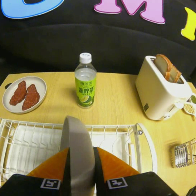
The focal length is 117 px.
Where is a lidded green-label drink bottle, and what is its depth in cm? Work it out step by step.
Location: (85, 80)
Opposite edges: (75, 79), (96, 79)
Size in the image = 96 - 75 = 21 px
Real size ≈ 5.6 cm
Depth = focal length * real size / size in the image = 117 * 5.6 / 21 = 31.2 cm
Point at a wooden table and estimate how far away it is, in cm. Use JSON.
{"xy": [116, 101], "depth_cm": 44.1}
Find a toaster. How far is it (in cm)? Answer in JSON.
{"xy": [160, 92], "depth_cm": 28.7}
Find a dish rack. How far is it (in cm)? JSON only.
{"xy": [9, 144], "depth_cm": 30.7}
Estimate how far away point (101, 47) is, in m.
0.484
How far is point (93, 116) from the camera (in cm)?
40.0
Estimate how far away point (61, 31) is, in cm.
40.0
